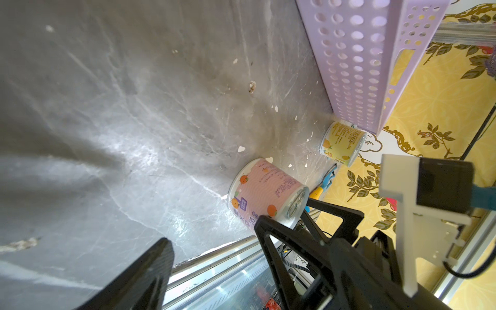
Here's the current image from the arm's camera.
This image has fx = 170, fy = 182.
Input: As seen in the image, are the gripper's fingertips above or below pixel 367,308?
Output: Above
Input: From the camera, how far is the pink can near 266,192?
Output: 17.3 cm
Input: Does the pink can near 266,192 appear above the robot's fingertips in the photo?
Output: Yes
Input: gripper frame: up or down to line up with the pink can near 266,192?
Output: Down
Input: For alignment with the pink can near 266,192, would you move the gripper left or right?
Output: Right
